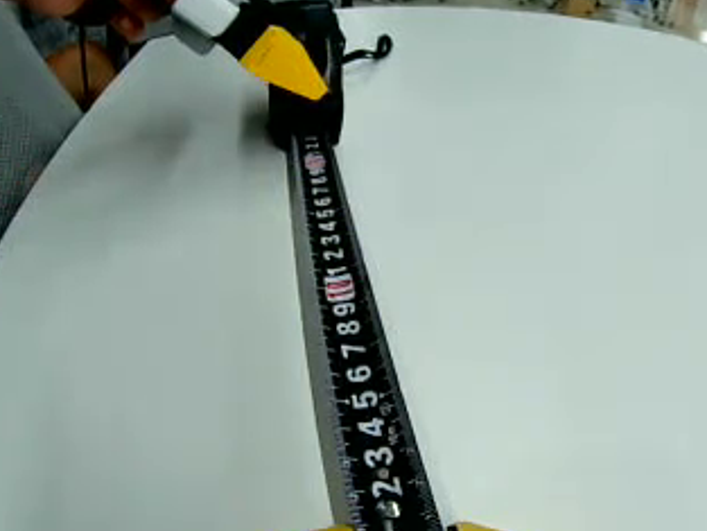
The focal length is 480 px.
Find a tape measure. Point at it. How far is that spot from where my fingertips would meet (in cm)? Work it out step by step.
Where the fingertips would meet: at (420, 510), depth ~ 12.5 cm
Tape measure: at (367, 437), depth ~ 13.2 cm
Ahead = object depth - fingertip depth = 13.2 - 12.5 = 0.7 cm
Right of the fingertips ~ -1.5 cm
Down from the fingertips ~ -2.0 cm
Straight-line distance = sqrt(ahead**2 + right**2 + down**2) = sqrt(0.7**2 + (-1.5)**2 + (-2.0)**2) = 2.6 cm
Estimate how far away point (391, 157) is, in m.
0.268
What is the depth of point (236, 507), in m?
0.126
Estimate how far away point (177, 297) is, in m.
0.184
